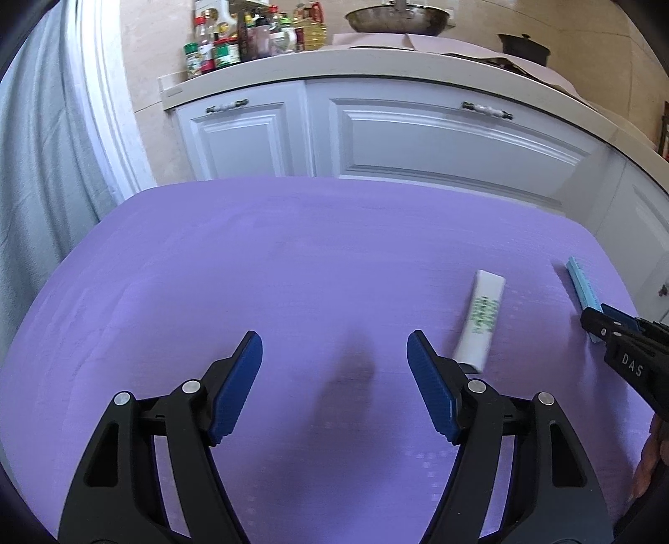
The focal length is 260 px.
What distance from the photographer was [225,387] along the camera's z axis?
0.07 meters

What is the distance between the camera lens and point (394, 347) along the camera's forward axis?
145 mm

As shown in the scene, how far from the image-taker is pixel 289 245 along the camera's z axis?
0.710 feet

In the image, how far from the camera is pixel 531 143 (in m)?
0.41

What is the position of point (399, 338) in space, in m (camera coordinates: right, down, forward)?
(0.038, 0.041, 0.149)

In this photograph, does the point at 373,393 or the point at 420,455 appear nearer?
the point at 420,455

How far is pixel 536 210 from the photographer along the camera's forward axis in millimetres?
248

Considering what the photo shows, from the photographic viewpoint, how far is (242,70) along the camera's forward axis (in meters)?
0.42

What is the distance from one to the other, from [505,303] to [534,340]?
0.04m

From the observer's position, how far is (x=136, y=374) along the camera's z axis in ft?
0.42

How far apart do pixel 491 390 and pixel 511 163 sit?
60.6cm

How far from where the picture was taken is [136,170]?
18.44 inches

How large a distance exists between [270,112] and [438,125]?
0.38m

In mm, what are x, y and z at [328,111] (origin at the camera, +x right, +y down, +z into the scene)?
(-17, -348, 492)

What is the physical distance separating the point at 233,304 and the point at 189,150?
0.65 m

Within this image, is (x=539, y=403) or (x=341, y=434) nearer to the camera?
(x=539, y=403)

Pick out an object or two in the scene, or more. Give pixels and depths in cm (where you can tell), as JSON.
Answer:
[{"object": "purple tablecloth", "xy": [250, 272], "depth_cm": 19.6}, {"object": "pan", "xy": [397, 18]}, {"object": "white tube", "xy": [480, 320], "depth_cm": 14.2}]

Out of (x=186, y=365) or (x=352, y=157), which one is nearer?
(x=186, y=365)
